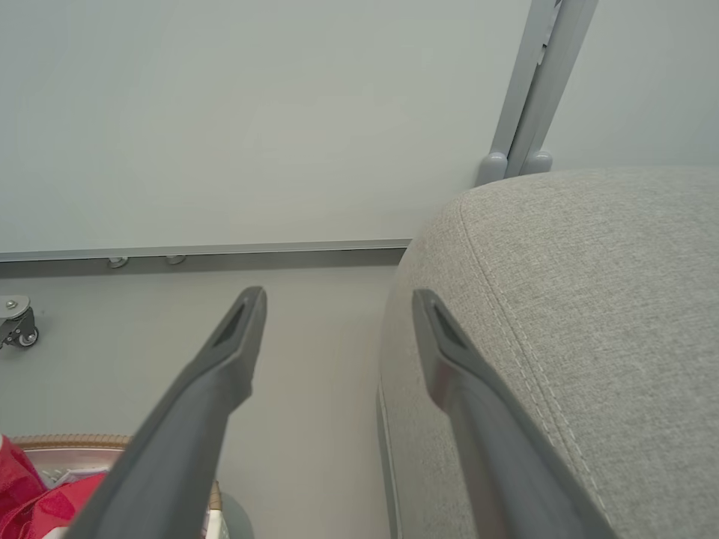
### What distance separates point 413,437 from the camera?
0.259 m

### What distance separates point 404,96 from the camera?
0.495 m

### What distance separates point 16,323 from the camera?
0.507 m

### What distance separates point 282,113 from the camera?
0.489 m

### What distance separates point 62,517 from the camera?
0.258 m

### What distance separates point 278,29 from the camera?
0.423 m

